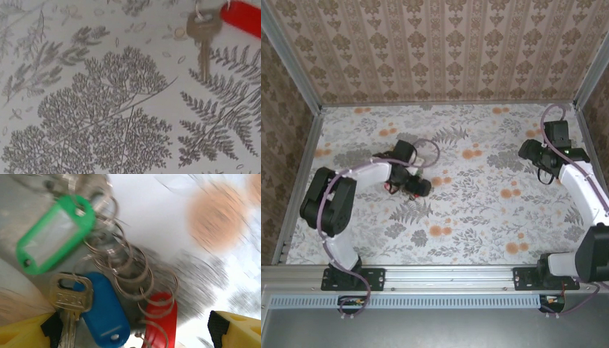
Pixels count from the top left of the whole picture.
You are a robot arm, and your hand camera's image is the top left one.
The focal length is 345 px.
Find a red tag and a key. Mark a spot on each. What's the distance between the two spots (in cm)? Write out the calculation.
Red tag: pixel (255, 21), depth ≈ 24.0 cm
Key: pixel (204, 32), depth ≈ 25.3 cm
Difference across the image ≈ 3.3 cm
Depth difference = 25.3 - 24.0 = 1.3 cm
Straight-line distance = sqrt(difference across the image^2 + depth difference^2) = sqrt(3.3^2 + 1.3^2) = 3.5 cm
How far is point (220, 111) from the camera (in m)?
0.243
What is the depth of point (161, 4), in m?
0.266
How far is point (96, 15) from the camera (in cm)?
28.3
